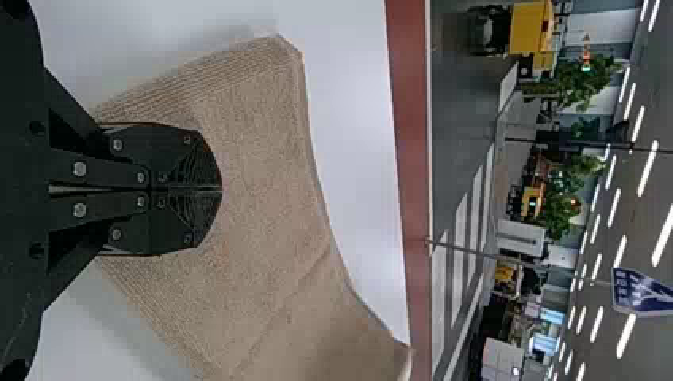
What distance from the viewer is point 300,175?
0.321 meters

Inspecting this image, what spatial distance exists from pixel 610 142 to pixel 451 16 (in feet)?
13.295

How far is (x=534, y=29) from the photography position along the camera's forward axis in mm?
3833

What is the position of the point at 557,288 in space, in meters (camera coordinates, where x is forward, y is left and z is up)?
(11.739, -7.623, -3.417)

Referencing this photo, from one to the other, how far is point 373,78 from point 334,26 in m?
0.094

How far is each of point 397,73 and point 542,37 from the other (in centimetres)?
256.7

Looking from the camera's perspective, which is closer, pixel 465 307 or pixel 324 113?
pixel 324 113

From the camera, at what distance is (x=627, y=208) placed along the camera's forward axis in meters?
7.769

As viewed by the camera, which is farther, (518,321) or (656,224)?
(518,321)

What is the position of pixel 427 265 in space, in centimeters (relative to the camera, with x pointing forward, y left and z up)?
(377.0, -99.9, -84.4)

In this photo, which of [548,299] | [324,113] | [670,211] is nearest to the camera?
[324,113]

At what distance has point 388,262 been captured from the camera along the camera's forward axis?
1.796 ft

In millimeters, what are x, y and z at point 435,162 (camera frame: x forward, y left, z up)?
(3424, -985, 263)

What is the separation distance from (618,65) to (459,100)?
338.98 inches

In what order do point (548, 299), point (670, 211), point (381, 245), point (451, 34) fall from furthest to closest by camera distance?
point (548, 299) → point (670, 211) → point (451, 34) → point (381, 245)

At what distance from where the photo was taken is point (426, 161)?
124.03 inches

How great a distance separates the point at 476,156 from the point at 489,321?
5087 millimetres

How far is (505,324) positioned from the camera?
27.434ft

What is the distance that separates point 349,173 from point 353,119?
6.3 centimetres

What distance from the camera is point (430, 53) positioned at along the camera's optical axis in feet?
9.389

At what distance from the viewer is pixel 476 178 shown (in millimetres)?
5410

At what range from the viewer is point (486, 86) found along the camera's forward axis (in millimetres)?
5032

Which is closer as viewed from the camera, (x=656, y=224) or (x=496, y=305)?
(x=656, y=224)
